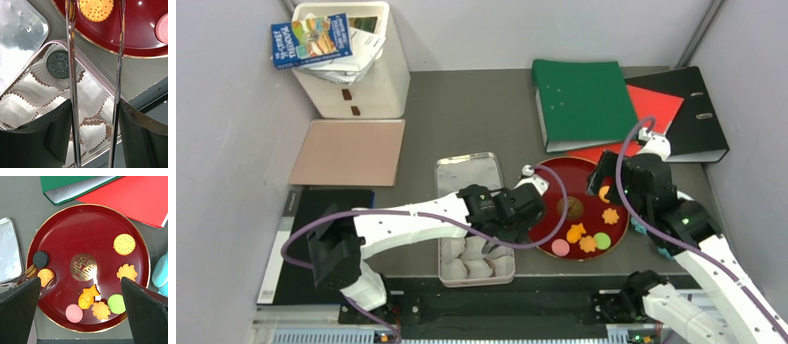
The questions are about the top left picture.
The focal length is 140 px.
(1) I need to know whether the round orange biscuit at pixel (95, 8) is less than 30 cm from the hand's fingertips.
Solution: Yes
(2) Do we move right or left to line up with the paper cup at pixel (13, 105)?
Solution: Left
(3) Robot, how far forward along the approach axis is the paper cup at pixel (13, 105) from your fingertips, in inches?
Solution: 1.9 in
